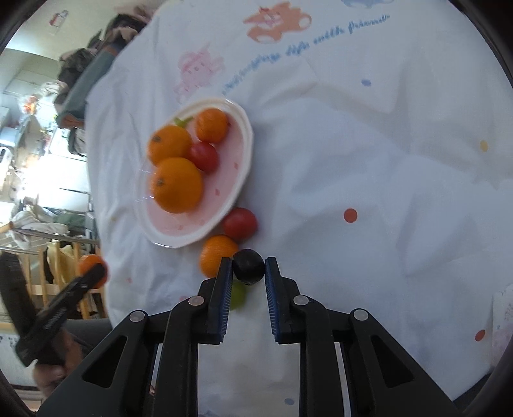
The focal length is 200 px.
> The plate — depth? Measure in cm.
About 20.2 centimeters.
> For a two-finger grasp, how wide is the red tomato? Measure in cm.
I'd say 3.1 centimeters.
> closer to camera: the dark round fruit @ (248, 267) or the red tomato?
The dark round fruit, I think.
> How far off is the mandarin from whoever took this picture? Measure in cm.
The camera is 17.4 centimeters from the mandarin.
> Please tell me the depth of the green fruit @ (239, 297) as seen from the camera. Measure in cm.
Depth: 16.9 centimeters.
